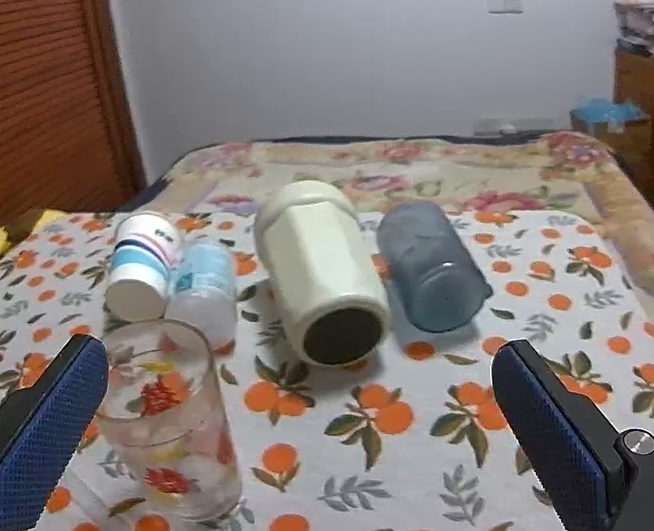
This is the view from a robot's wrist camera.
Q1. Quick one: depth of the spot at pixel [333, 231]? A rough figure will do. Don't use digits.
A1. Thirty-three centimetres

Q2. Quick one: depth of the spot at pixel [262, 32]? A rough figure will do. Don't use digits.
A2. Two hundred two centimetres

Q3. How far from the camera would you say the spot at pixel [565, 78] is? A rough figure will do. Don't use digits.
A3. One hundred ninety-six centimetres

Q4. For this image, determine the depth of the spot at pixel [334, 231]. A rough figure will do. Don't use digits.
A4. Thirty-three centimetres

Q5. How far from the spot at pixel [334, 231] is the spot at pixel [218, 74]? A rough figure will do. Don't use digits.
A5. Two hundred twelve centimetres

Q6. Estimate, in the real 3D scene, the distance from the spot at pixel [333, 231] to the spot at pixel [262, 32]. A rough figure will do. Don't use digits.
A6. Two hundred three centimetres

